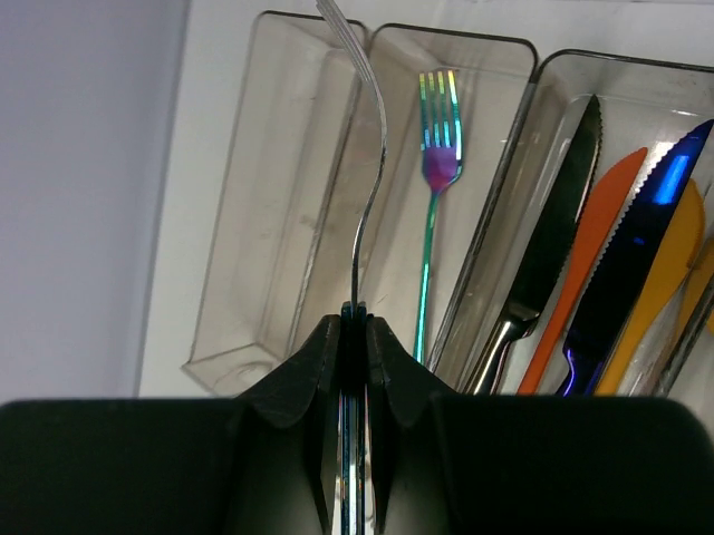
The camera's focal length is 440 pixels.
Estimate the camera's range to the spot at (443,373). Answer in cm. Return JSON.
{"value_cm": 25}
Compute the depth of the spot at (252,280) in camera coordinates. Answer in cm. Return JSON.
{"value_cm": 34}
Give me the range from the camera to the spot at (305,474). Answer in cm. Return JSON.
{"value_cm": 6}
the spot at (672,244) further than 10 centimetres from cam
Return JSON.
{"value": true}
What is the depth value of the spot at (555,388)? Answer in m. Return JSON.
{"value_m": 0.22}
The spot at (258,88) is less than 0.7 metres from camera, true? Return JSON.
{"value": true}
